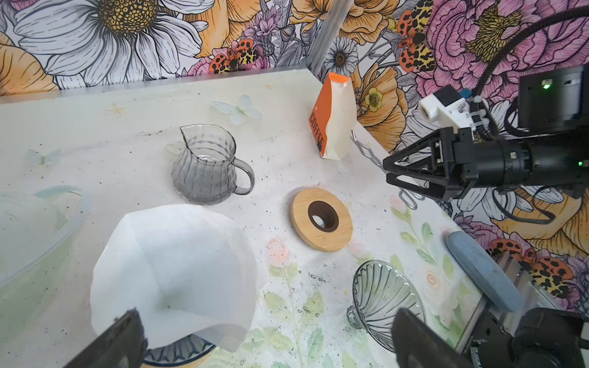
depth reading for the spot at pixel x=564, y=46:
51.3 cm
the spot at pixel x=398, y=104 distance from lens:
74.9 cm
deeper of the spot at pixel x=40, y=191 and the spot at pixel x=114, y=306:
the spot at pixel x=40, y=191
